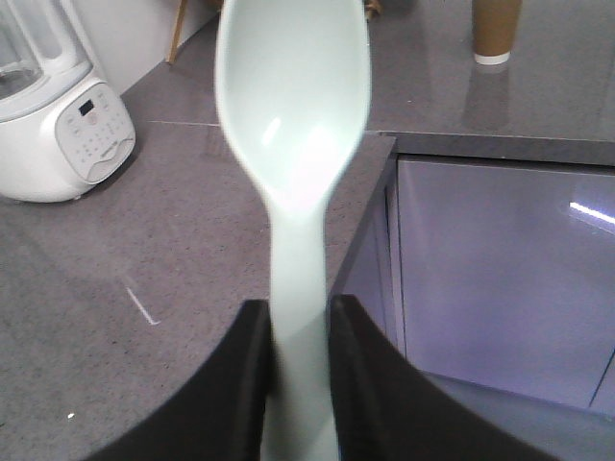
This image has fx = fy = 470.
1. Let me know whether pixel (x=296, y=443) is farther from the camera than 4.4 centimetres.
Yes
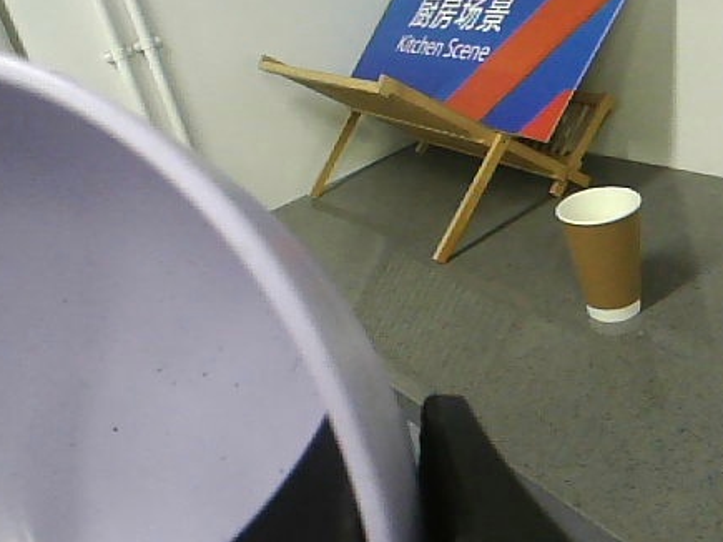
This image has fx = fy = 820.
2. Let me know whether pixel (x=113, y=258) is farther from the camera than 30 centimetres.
No
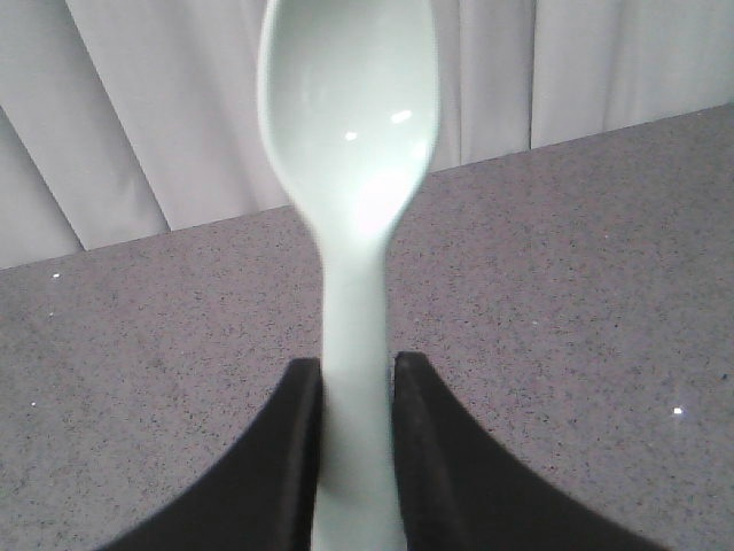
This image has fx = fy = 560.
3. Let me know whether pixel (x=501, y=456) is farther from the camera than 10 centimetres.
No
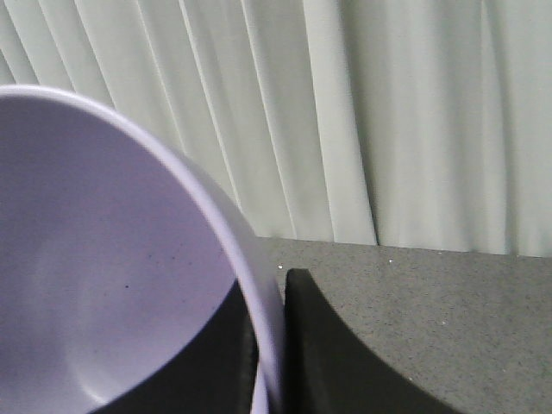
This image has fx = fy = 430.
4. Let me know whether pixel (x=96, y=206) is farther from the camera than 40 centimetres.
No
